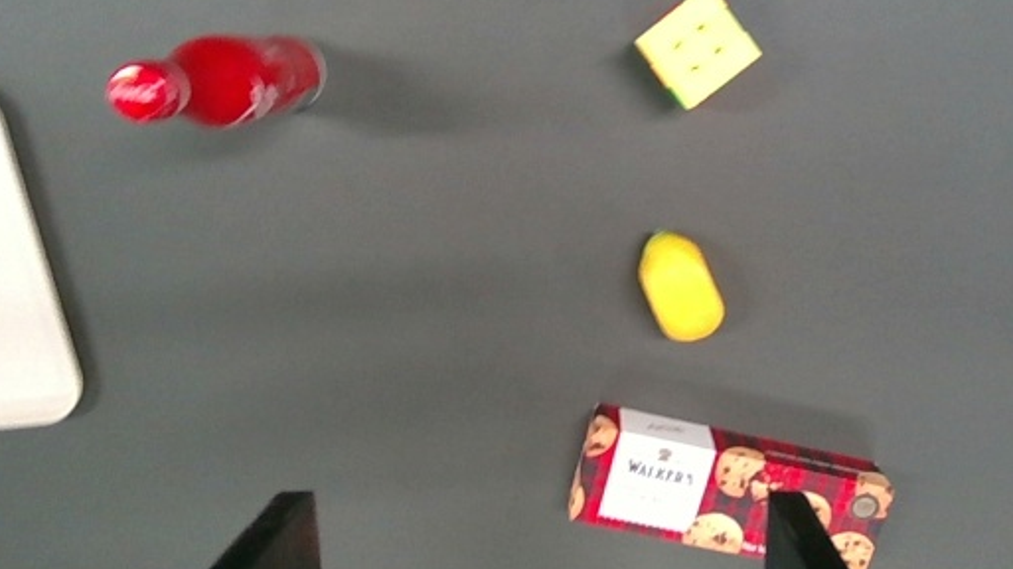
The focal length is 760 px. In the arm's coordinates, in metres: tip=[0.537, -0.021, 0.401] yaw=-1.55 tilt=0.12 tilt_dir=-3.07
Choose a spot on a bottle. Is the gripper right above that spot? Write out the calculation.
Bottle: at (220, 80)
Going straight down, the gripper lands at: (566, 177)
Gap right in the picture ≈ -0.184 m
Gap up in the picture ≈ 0.081 m
Picture right, in the arm's axes = (cos(yaw), sin(yaw)) = (cos(-1.55), sin(-1.55)) = (0.021, -1.000)
Picture up, in the arm's axes = (-sin(yaw), cos(yaw)) = (1.000, 0.021)
Move = gap right × picture right + gap up × picture up = -0.184 × (0.021, -1.000) + 0.081 × (1.000, 0.021) = (0.077, 0.186) m
Target = tip + move = (0.537, -0.021) + (0.077, 0.186) = (0.614, 0.165) m
Distance to move = √(0.077² + 0.186²) = 0.201 m
Lined up (within 0.02 m)? 0.201 ≥ 0.02, so no
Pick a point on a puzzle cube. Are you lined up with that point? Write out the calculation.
Puzzle cube: at (698, 46)
Going straight down, the gripper lands at: (566, 177)
Gap right in the picture ≈ 0.088 m
Gap up in the picture ≈ 0.091 m
Picture right, in the arm's axes = (cos(yaw), sin(yaw)) = (cos(-1.55), sin(-1.55)) = (0.021, -1.000)
Picture up, in the arm's axes = (-sin(yaw), cos(yaw)) = (1.000, 0.021)
Move = gap right × picture right + gap up × picture up = 0.088 × (0.021, -1.000) + 0.091 × (1.000, 0.021) = (0.093, -0.086) m
Target = tip + move = (0.537, -0.021) + (0.093, -0.086) = (0.630, -0.107) m
Distance to move = √(0.093² + (-0.086)²) = 0.127 m
Lined up (within 0.02 m)? 0.127 ≥ 0.02, so no
